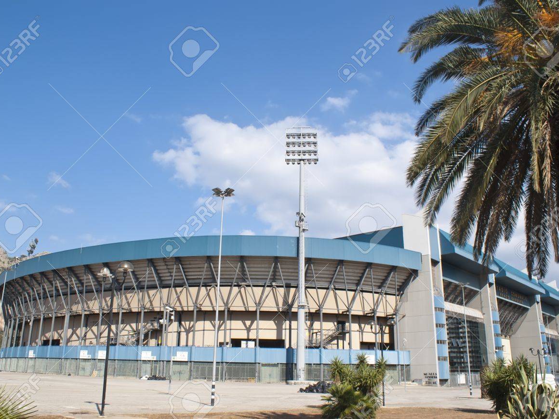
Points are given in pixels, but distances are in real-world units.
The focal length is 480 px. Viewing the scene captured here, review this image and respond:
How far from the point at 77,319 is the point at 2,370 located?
50.8 feet

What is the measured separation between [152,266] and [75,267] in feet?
32.5

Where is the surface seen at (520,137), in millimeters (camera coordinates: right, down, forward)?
(6975, -2100, 13795)

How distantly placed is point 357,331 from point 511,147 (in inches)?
1468

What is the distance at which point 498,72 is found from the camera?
1282 cm

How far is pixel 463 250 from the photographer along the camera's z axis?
173ft

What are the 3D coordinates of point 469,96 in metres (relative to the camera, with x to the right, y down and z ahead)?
(4.81, -2.88, 12.07)

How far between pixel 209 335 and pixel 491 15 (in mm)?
38660

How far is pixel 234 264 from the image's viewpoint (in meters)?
44.1

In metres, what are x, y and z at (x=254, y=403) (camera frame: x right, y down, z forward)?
(-1.08, 8.27, 20.26)

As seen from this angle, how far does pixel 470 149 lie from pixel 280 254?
29.5 metres

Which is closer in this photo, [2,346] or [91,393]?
[91,393]

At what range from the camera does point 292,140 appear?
1708 inches

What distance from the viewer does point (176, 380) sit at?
41.2 metres

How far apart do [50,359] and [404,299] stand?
37.6m

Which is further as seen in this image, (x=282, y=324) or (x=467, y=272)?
(x=467, y=272)

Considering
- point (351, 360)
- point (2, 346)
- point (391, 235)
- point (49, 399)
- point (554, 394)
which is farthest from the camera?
point (2, 346)

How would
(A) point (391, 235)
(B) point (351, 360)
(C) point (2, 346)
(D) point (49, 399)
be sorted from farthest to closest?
1. (C) point (2, 346)
2. (A) point (391, 235)
3. (B) point (351, 360)
4. (D) point (49, 399)

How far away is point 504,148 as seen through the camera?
45.5 feet

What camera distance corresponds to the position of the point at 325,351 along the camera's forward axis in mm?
42663

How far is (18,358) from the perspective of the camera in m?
54.8

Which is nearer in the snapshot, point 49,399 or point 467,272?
point 49,399

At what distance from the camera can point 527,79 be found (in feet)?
40.3
